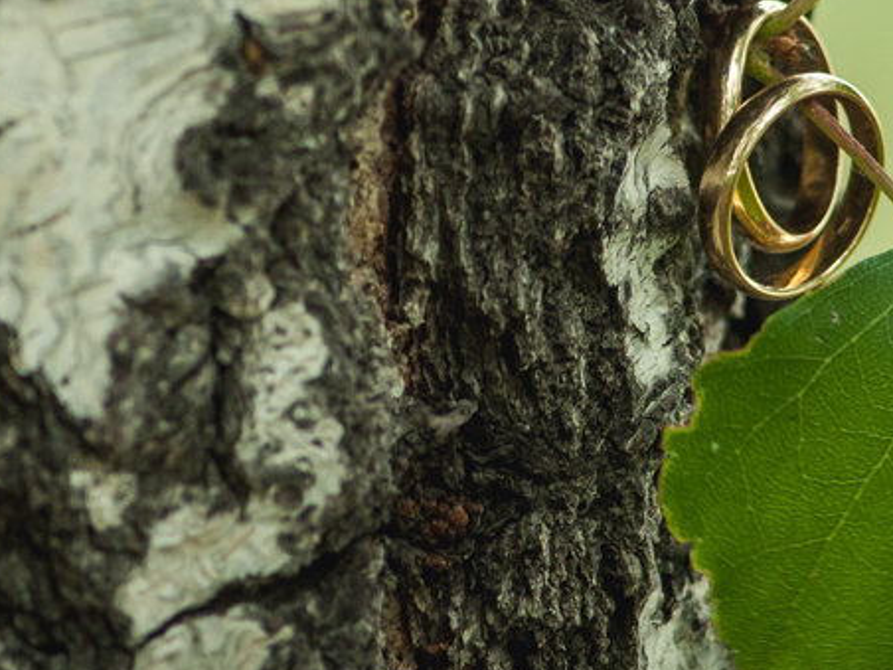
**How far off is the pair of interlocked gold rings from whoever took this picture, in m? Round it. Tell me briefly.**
Around 0.19 m.

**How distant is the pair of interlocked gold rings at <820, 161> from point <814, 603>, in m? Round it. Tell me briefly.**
Roughly 0.05 m in a straight line.

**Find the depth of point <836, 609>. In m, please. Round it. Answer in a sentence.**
It's 0.17 m away.

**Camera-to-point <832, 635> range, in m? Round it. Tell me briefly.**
Depth: 0.17 m.

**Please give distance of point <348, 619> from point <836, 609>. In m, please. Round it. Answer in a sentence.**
The distance is about 0.05 m.

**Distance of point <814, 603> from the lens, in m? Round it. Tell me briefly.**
Approximately 0.17 m.

